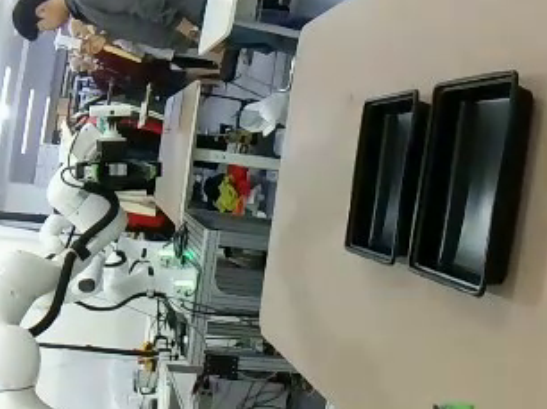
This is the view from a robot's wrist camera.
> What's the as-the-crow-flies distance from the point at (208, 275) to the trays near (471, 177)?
Approximately 86.6 inches
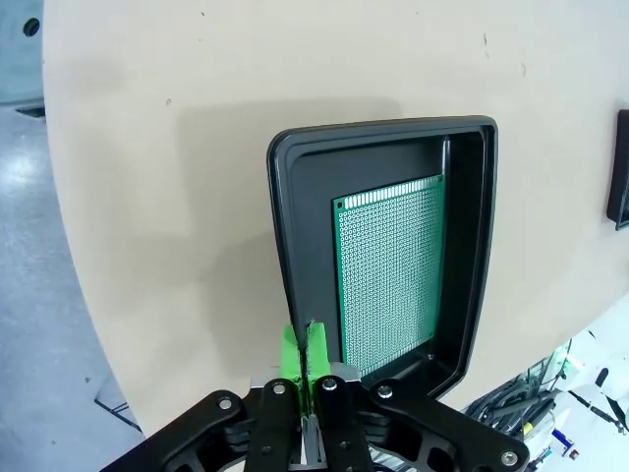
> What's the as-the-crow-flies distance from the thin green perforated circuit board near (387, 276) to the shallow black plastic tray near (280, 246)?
Approximately 3.4 inches
